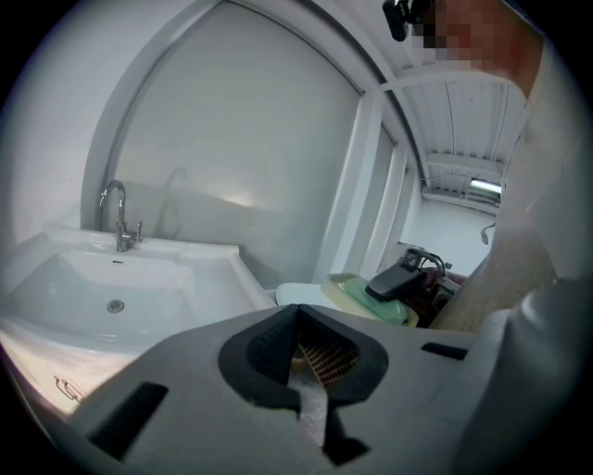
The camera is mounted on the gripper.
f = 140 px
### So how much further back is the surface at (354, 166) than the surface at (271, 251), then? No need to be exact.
From the viewpoint, the surface at (354, 166) is farther than the surface at (271, 251) by approximately 16cm.

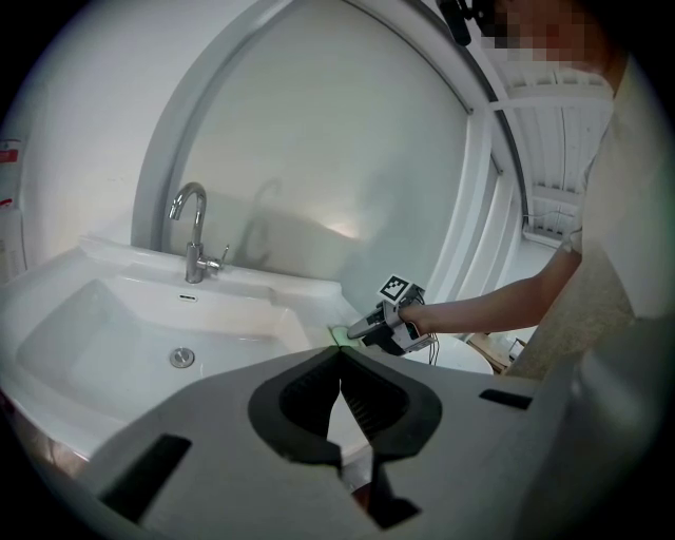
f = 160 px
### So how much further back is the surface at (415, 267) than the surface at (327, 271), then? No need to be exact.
From the viewpoint, the surface at (415, 267) is farther than the surface at (327, 271) by approximately 29cm.

